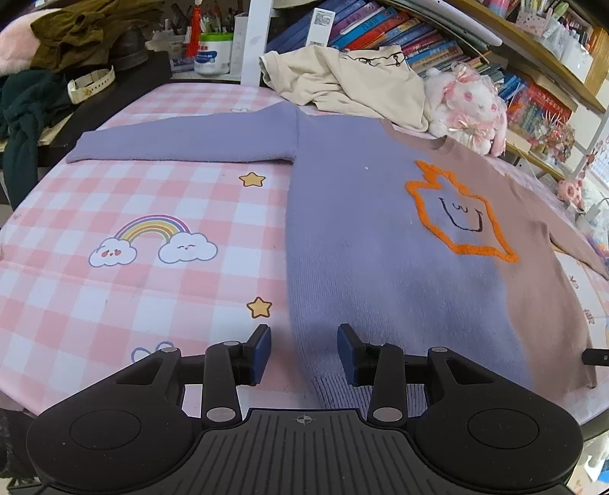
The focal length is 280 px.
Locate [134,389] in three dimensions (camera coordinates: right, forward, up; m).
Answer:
(-0.048, 0.063, -0.035)

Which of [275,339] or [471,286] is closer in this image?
[275,339]

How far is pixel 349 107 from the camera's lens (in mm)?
447

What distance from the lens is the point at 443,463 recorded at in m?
0.04

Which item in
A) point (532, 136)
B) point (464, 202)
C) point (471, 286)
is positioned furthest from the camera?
point (532, 136)

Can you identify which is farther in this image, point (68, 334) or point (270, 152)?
point (270, 152)

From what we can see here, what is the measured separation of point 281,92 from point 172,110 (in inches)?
7.80

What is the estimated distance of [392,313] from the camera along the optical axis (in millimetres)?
180

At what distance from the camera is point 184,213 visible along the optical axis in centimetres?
22.4

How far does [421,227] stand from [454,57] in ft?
1.78

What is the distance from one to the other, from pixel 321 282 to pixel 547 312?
0.26 metres

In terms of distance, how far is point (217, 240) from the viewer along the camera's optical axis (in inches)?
8.33

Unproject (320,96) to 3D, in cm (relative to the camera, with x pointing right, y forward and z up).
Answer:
(2.7, 44.0, 29.4)

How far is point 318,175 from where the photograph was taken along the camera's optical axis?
10.95 inches

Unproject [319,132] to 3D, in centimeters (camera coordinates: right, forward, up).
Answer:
(1.9, 34.2, 16.9)

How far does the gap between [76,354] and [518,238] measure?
0.47 metres

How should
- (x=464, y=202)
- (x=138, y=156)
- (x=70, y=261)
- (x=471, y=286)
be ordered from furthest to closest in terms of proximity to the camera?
1. (x=464, y=202)
2. (x=138, y=156)
3. (x=471, y=286)
4. (x=70, y=261)

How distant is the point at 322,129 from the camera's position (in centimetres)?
35.1

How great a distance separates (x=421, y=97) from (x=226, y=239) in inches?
19.19

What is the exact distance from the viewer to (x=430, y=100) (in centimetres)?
45.6

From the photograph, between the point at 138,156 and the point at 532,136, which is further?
the point at 532,136

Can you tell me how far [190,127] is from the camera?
0.31 metres

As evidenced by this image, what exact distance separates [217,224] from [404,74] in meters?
0.50
